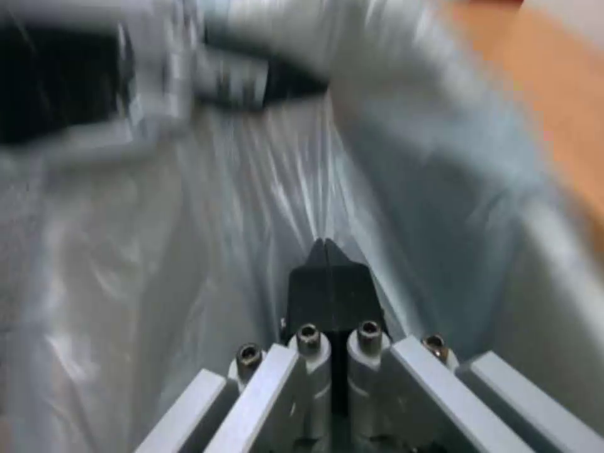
- Between the spot at pixel (553,26) and the spot at pixel (565,104), which is at greater depth?
- The spot at pixel (553,26).
- Estimate the camera's range to the spot at pixel (526,86).
- 26.6 centimeters.
- If I'm looking through this camera, how far away is the spot at pixel (533,36)?
- 34.3 centimeters.
- The spot at pixel (578,100) — depth?
- 27.6 centimeters.
- Work out whether the spot at pixel (546,114) or the spot at pixel (512,60) is the more distant one.
- The spot at pixel (512,60).
- How far is the spot at pixel (512,60) away from the spot at pixel (565,104)?
- 5.5 centimeters.
